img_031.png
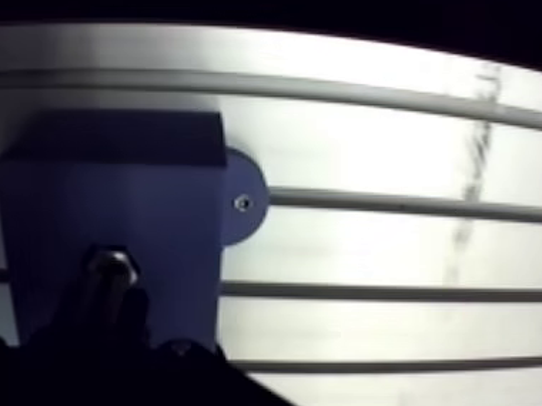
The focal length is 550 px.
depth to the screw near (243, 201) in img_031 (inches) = 9.4
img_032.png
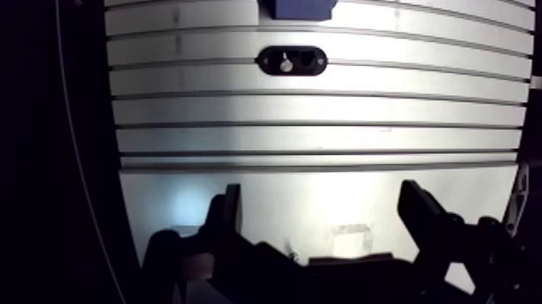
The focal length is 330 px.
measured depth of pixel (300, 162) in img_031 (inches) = 9.5
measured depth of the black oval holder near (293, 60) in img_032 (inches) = 18.7
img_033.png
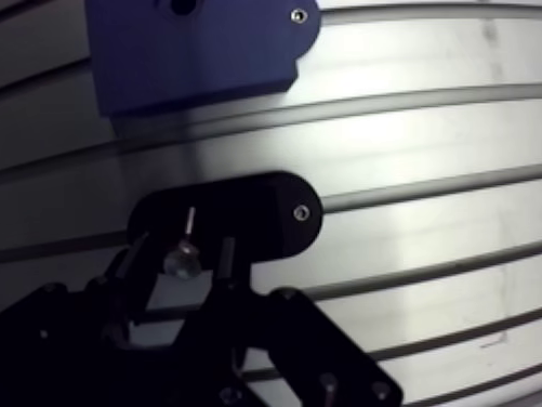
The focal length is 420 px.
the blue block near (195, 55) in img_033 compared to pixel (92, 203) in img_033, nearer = blue block near (195, 55) in img_033
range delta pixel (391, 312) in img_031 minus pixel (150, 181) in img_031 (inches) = 4.6
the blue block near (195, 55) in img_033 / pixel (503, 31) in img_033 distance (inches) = 7.2
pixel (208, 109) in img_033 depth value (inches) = 8.4
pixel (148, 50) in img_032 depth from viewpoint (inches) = 18.6
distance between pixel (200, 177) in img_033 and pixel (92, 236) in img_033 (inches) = 3.0
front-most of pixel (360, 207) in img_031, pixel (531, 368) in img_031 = pixel (360, 207) in img_031
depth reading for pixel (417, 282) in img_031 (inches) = 10.8
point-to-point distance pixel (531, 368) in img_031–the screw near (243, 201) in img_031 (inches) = 8.8
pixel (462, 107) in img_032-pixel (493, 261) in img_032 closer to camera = pixel (493, 261) in img_032
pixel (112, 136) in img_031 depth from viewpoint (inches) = 7.3
